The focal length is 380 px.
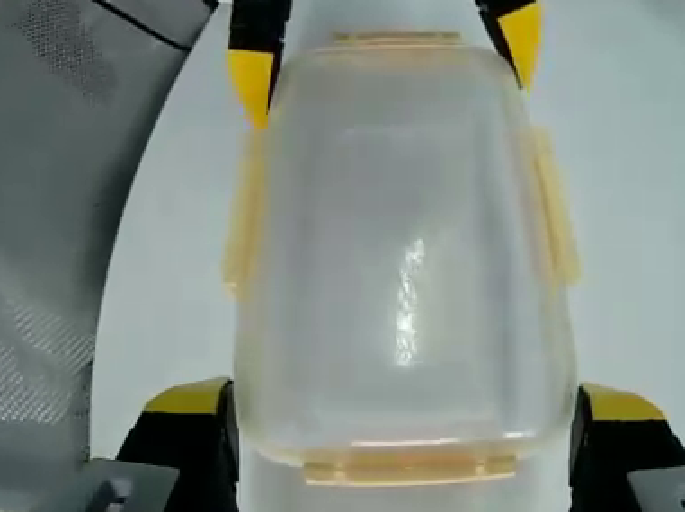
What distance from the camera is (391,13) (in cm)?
26.8

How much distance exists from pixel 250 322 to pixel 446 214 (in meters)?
0.076

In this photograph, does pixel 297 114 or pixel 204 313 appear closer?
pixel 297 114

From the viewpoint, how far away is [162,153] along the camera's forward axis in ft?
0.798

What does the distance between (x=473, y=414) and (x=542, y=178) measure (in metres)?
0.089

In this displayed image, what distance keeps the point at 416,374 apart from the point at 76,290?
25.6cm

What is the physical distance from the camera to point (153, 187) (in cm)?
23.4

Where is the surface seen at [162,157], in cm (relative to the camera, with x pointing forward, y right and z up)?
(24.2, -12.9, 6.6)

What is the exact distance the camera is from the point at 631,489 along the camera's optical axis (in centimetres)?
4.7

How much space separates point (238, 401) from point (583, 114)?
10.46 inches

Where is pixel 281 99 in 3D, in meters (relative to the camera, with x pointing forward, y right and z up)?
(0.155, -0.028, 0.067)

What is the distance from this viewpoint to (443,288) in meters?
0.120

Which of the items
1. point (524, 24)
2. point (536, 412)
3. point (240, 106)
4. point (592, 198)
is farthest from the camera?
point (240, 106)

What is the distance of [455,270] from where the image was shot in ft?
0.399

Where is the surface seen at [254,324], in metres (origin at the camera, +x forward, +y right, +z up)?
(0.123, -0.030, -0.023)

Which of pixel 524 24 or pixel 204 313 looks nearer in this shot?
pixel 524 24

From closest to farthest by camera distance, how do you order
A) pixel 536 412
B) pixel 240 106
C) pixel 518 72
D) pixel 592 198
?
pixel 536 412 → pixel 518 72 → pixel 592 198 → pixel 240 106

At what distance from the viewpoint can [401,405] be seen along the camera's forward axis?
0.109 metres

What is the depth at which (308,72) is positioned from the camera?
15.7 centimetres

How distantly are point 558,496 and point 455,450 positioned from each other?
0.331ft

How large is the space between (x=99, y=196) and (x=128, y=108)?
0.252ft

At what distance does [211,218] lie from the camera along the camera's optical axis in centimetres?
21.8

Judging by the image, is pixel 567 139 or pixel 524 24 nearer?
pixel 524 24
